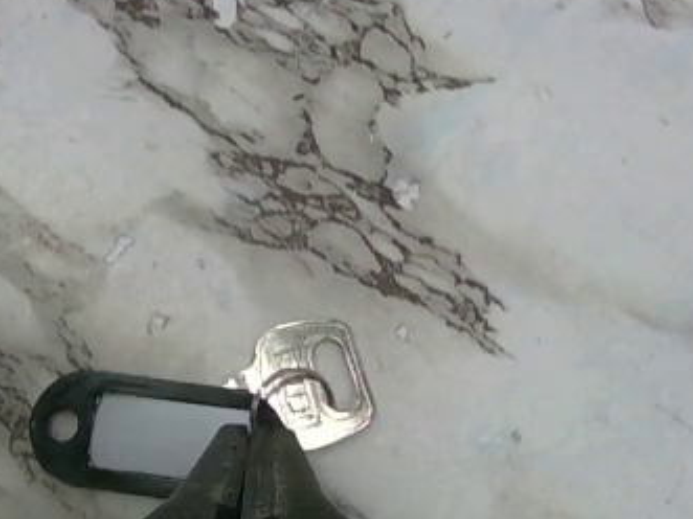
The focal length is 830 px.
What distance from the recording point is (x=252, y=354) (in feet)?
0.53

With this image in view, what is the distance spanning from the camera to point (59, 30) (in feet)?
0.57

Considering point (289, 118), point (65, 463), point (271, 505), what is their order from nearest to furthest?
point (271, 505), point (65, 463), point (289, 118)

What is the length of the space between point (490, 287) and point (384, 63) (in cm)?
5.3

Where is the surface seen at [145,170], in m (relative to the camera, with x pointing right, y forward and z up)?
(-0.041, 0.168, 0.018)

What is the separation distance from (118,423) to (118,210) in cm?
4.3

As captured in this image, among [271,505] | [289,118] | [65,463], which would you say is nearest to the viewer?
[271,505]

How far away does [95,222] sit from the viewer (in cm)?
16.4

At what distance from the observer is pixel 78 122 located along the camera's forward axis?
0.17 meters

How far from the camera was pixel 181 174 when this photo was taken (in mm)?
169

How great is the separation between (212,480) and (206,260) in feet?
0.21

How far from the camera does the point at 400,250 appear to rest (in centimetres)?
16.9

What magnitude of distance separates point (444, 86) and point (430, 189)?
0.076ft

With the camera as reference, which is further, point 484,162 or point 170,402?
point 484,162

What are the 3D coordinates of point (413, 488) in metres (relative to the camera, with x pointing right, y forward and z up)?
(0.013, 0.157, -0.044)

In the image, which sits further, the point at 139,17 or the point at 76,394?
the point at 139,17

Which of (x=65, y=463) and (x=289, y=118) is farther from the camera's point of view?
(x=289, y=118)

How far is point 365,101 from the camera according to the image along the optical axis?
0.580 ft

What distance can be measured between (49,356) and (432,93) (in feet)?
0.31

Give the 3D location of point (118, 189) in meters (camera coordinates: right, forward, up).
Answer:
(-0.046, 0.167, 0.014)

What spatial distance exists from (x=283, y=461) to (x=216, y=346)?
4.6 centimetres

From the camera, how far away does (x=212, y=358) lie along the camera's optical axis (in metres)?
0.16

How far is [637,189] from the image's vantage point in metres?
0.18
